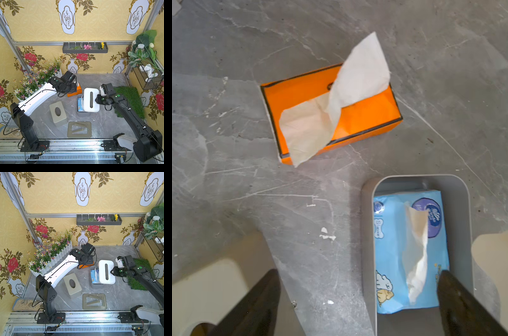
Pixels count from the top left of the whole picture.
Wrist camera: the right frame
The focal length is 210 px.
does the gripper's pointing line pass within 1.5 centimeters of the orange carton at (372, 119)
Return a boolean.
false
